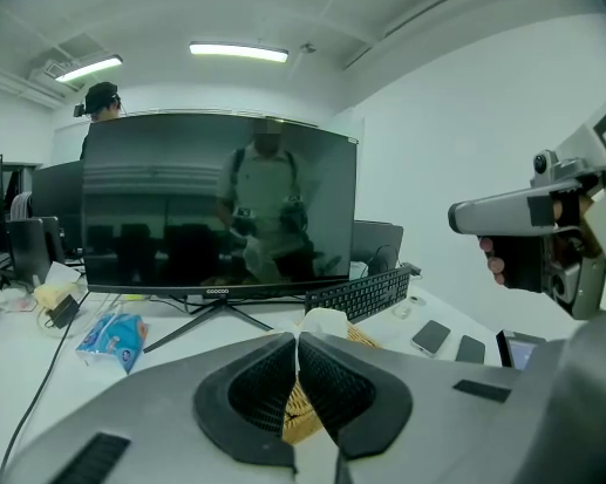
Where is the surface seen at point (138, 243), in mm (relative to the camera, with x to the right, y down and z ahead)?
(-315, 1, 261)

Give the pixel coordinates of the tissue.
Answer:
[324, 324]

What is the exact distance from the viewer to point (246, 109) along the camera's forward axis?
88.99 inches

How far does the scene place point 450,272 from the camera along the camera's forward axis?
1.097 metres

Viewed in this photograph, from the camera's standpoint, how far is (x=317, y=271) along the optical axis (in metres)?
0.406

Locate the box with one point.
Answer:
(301, 418)

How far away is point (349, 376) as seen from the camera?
63 mm

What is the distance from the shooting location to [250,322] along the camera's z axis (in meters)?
0.398

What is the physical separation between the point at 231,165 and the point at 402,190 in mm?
1679

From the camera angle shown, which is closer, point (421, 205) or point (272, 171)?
point (272, 171)

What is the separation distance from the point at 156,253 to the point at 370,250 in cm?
57.7

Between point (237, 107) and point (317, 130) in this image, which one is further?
point (237, 107)

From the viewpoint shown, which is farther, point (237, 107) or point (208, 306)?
point (237, 107)

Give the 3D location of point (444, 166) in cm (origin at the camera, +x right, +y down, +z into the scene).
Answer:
(111.9, -59.0, 113.6)

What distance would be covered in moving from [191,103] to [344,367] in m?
3.291

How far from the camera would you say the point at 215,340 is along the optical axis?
32.3cm

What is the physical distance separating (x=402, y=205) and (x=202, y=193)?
1701 mm

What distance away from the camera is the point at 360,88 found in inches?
84.30

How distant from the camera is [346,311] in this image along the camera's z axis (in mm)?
411
